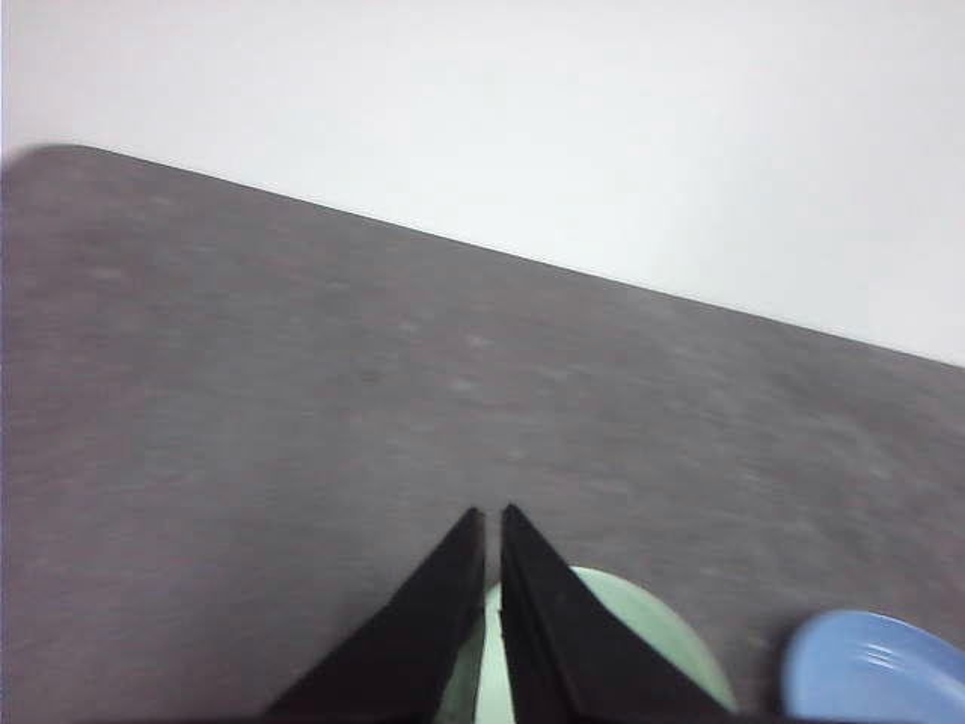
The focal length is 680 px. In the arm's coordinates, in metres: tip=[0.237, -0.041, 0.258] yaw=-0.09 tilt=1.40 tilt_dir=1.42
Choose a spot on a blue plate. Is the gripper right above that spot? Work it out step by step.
Blue plate: pixel (855, 664)
Where the gripper would land: below the image
Offset right in the image ≈ 0.322 m
Offset up in the image ≈ 0.197 m
Image right, in the arm's axes = (cos(yaw), sin(yaw)) = (cos(-0.09), sin(-0.09)) = (0.996, -0.090)
Image up, in the arm's axes = (-sin(yaw), cos(yaw)) = (0.090, 0.996)
Move = offset right × image right + offset up × image up = 0.322 × (0.996, -0.090) + 0.197 × (0.090, 0.996) = (0.338, 0.167) m
Goal = tip + move = (0.237, -0.041) + (0.338, 0.167) = (0.575, 0.126) m
Distance to move = √(0.338² + 0.167²) = 0.377 m
Lined up (within 0.02 m)? 0.377 ≥ 0.02, so no
